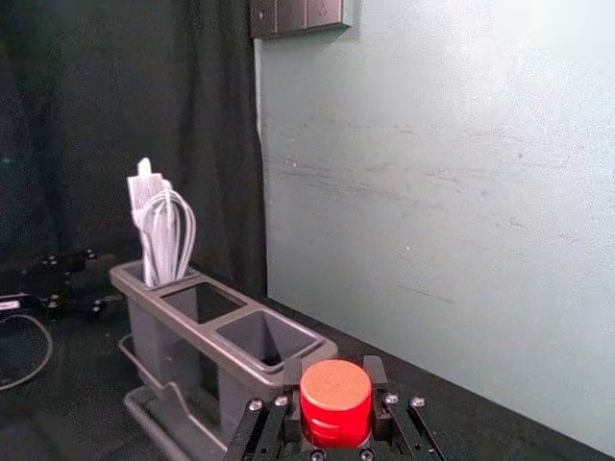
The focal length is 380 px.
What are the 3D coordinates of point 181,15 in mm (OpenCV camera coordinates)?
(-268, -460, 799)

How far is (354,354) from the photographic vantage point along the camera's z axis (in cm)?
48.3

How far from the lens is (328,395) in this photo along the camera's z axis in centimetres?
12.6

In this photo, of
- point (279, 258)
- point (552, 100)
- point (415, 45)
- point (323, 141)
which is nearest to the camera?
point (552, 100)

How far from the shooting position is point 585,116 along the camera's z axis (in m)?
0.537

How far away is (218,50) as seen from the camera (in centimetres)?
86.4

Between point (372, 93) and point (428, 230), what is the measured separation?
295 mm

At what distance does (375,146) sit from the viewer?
2.555 ft

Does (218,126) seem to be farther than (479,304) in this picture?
Yes

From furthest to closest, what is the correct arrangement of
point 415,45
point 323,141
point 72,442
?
point 323,141 → point 415,45 → point 72,442

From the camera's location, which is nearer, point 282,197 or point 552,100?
point 552,100

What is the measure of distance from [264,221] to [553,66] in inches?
29.32

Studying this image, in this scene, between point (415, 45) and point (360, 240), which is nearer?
point (415, 45)

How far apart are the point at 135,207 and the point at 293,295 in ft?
2.543

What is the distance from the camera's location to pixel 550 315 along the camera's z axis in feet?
2.083

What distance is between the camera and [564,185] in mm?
575

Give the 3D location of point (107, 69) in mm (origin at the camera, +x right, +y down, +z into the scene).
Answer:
(-406, -330, 764)

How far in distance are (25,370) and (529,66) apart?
80.7cm

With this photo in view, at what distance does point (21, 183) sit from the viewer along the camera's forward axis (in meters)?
0.727

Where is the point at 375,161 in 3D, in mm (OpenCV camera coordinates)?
(142, -145, 788)

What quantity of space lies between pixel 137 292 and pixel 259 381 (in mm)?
157

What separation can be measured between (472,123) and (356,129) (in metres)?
0.237

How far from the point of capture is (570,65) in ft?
1.754
